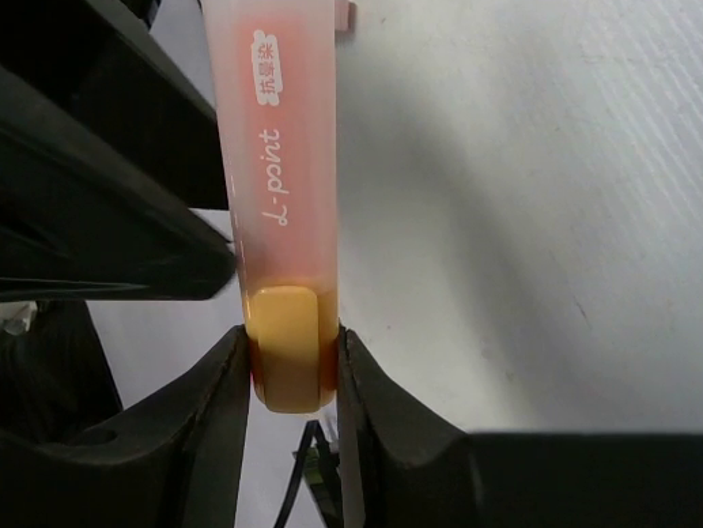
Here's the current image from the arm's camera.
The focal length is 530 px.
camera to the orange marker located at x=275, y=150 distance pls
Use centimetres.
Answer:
10.4
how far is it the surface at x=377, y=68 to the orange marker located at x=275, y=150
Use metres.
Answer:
0.202
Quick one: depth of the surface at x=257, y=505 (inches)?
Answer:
20.5
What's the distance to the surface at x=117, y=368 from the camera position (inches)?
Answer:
32.4
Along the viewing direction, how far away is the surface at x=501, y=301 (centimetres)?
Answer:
25.8
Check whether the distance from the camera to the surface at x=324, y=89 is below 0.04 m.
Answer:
No.
